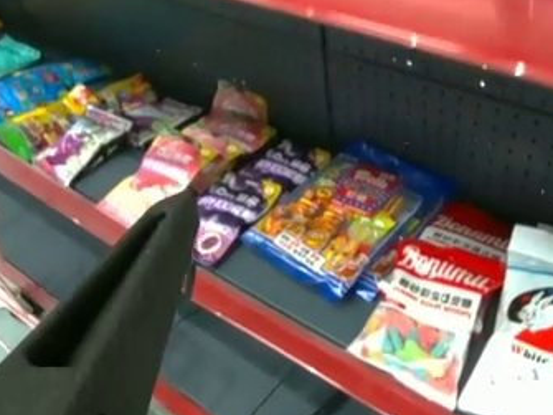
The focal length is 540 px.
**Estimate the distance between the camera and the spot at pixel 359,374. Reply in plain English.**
The depth is 57 centimeters.

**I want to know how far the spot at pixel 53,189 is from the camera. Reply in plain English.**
Maybe 88 centimeters.

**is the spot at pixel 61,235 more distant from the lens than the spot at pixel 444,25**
Yes.

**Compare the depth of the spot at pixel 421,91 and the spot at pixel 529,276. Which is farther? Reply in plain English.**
I'd go with the spot at pixel 421,91.

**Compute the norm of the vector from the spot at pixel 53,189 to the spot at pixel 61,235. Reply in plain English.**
approx 50 centimeters

